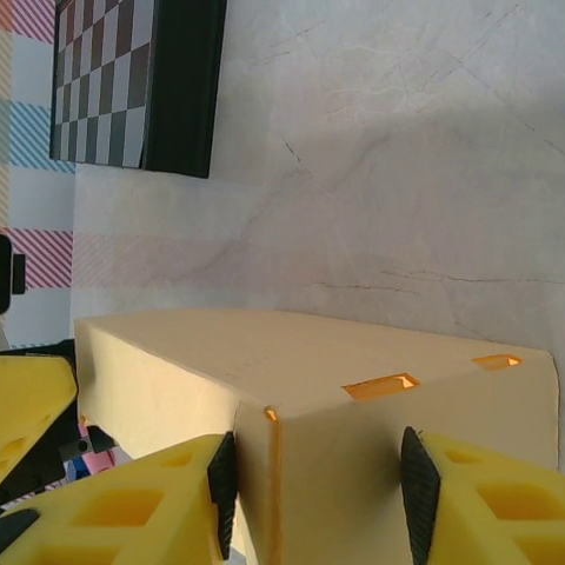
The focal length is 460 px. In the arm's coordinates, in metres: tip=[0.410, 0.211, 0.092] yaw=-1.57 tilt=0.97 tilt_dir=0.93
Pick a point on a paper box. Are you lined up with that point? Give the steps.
Paper box: pixel (319, 394)
Where the gripper would land, going straight down: (319, 458)
Offset right in the picture ≈ 0.001 m
Offset up in the picture ≈ 0.013 m
Picture right, in the arm's axes = (cos(yaw), sin(yaw)) = (cos(-1.57), sin(-1.57)) = (0.001, -1.000)
Picture up, in the arm's axes = (-sin(yaw), cos(yaw)) = (1.000, 0.001)
Move = offset right * picture right + offset up * picture up = 0.001 * (0.001, -1.000) + 0.013 * (1.000, 0.001) = (0.013, -0.001) m
New position = tip + move = (0.410, 0.211) + (0.013, -0.001) = (0.423, 0.210) m
Length of the move = sqrt(0.013^2 + (-0.001)^2) = 0.013 m
Lined up (within 0.02 m)? 0.013 < 0.02, so yes
